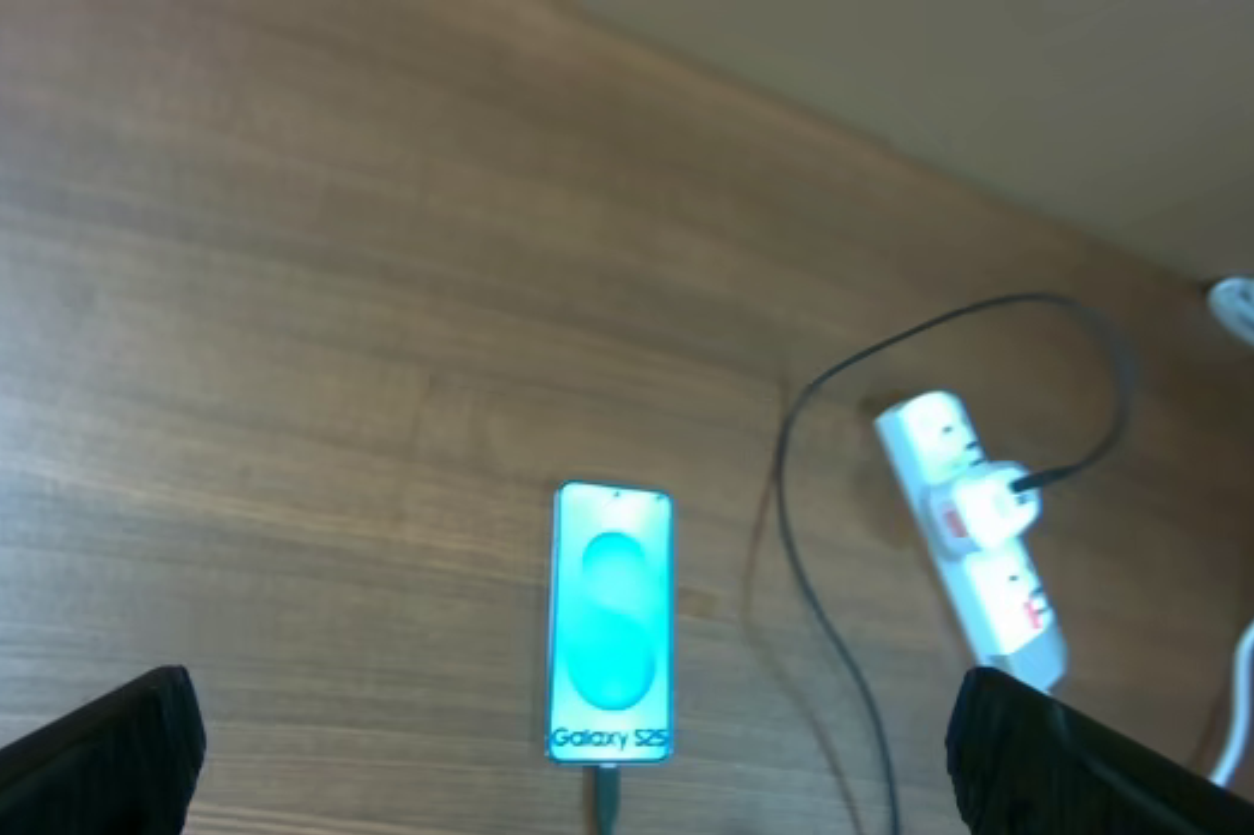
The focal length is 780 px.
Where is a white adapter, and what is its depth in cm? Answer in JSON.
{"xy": [974, 517], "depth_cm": 48.3}
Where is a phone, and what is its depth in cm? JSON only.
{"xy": [612, 543], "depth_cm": 43.4}
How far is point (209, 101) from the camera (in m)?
0.423
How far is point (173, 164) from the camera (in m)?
0.406
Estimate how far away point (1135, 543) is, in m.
0.617
